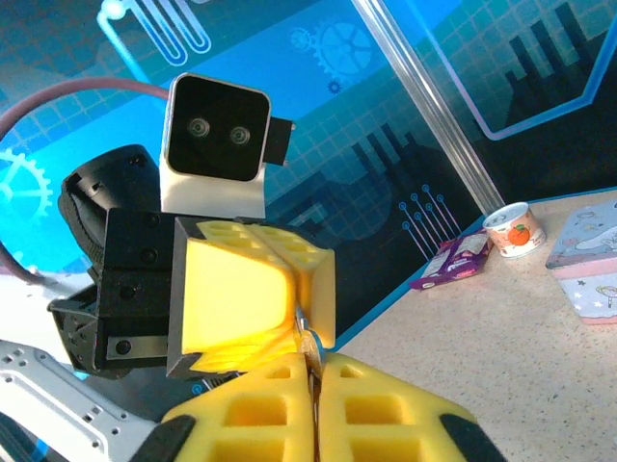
Q: how much further does the gripper need to advance to be level with the cartoon-printed tin located at (x=581, y=262)
In cm, please.
A: 24.6 centimeters
Q: How should I move, left or right, to get my gripper in line with the cartoon-printed tin located at (x=581, y=262)?
A: Right
